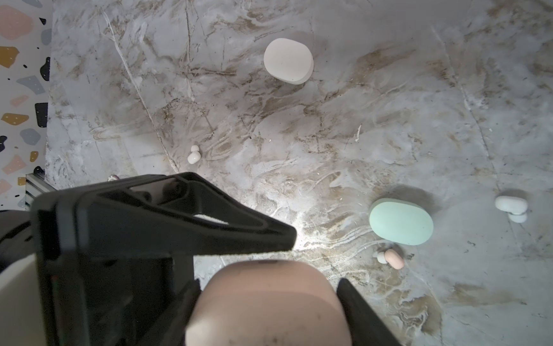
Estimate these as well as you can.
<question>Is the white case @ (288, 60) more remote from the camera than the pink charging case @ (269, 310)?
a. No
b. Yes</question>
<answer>b</answer>
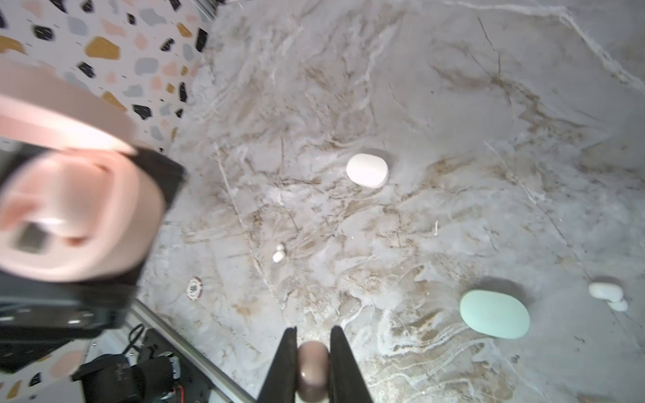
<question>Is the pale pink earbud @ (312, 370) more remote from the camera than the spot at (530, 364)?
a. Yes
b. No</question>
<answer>b</answer>
